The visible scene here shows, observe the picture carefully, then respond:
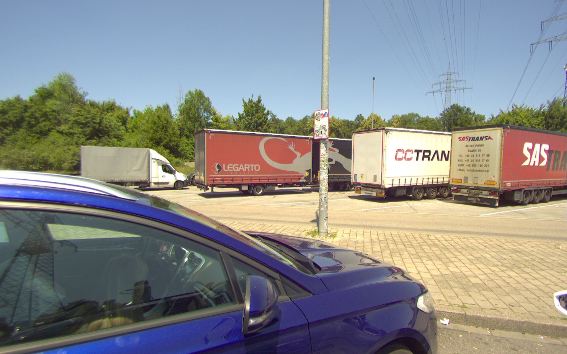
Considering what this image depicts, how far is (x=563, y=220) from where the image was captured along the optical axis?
10.5 meters

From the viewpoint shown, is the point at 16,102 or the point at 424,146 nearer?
the point at 424,146

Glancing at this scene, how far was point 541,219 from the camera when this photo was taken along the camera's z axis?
10.6 m

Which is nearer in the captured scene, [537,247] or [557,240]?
[537,247]

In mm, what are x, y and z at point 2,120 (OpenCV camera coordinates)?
(-36220, -7158, 37155)

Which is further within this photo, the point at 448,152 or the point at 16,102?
the point at 16,102

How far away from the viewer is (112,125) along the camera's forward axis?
4004cm

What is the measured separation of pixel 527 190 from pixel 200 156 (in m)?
18.9

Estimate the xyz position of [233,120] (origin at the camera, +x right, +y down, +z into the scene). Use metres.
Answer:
(-8.14, -8.84, 45.50)

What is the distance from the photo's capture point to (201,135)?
17.6 metres

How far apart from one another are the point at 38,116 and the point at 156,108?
57.7 feet

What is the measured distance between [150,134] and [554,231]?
38546mm

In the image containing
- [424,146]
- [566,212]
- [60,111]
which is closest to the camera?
[566,212]

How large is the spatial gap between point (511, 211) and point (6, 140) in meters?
50.5

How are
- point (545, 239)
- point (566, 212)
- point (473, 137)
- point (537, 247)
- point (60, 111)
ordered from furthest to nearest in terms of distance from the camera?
1. point (60, 111)
2. point (473, 137)
3. point (566, 212)
4. point (545, 239)
5. point (537, 247)

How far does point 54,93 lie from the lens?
3878 centimetres

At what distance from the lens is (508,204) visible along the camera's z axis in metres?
14.9

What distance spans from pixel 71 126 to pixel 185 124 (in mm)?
13523

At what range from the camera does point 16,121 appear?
37.8 m

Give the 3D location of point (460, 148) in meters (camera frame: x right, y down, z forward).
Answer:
(9.50, -1.58, 15.80)

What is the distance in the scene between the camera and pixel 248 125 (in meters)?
44.0

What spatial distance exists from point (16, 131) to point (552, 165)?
53.4 meters

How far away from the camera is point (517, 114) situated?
3796 centimetres
